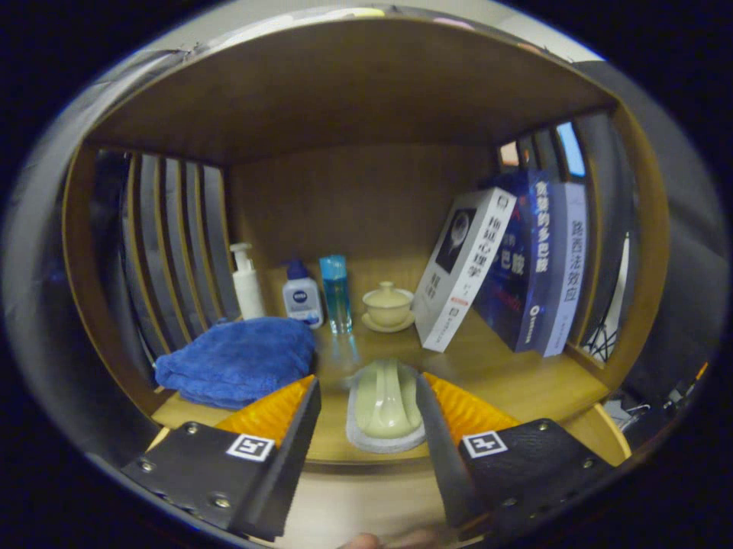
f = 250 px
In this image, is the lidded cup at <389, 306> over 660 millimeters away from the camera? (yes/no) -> no
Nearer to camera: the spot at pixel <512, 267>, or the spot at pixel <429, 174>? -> the spot at pixel <512, 267>
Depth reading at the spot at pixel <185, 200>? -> about 290 millimeters
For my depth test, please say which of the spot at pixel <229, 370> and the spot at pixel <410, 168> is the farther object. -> the spot at pixel <410, 168>
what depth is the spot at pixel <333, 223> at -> about 447 millimeters
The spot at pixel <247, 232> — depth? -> about 450 millimeters
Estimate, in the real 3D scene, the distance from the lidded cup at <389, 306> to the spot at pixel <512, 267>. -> about 188 millimeters
